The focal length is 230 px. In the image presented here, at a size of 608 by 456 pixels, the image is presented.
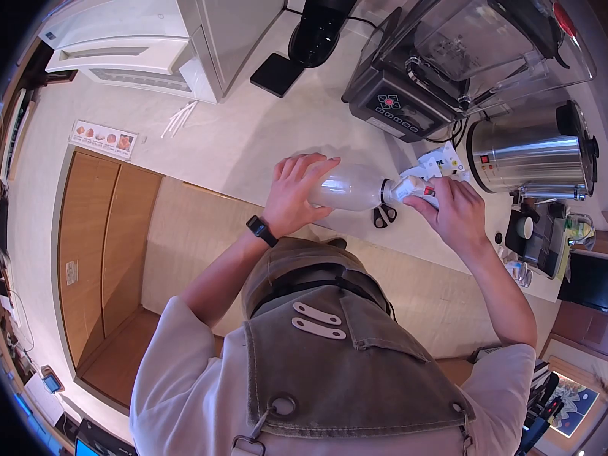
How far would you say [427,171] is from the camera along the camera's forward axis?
1.492 ft

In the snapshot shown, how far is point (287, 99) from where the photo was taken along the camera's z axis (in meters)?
0.486

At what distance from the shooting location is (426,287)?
5.351 ft

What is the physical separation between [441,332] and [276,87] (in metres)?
2.279

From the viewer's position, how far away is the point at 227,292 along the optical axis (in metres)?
0.367

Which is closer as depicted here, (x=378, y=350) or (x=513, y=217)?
(x=378, y=350)

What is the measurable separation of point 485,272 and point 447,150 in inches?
12.39

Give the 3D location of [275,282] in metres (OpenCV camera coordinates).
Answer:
(-0.054, 0.100, 0.420)

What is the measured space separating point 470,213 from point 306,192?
26.0 centimetres

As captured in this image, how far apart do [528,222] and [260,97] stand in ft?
3.338

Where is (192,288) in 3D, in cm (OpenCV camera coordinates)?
(-17.9, 9.4, 33.3)

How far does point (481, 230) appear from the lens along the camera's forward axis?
0.281 metres

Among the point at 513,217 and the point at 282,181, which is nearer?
the point at 282,181

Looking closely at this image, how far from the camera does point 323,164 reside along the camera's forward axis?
0.375m

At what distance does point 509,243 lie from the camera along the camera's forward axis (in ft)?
2.160

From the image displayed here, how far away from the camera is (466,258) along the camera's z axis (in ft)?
0.962

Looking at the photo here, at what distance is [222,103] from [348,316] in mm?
505

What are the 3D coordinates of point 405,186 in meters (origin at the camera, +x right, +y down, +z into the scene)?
(0.144, -0.059, 0.309)

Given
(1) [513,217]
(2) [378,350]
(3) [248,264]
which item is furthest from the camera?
(1) [513,217]

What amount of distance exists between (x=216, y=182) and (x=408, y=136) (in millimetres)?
446

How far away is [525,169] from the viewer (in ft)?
1.349

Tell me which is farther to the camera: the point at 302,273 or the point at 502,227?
the point at 502,227

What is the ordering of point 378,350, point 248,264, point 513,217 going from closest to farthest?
point 378,350 < point 248,264 < point 513,217
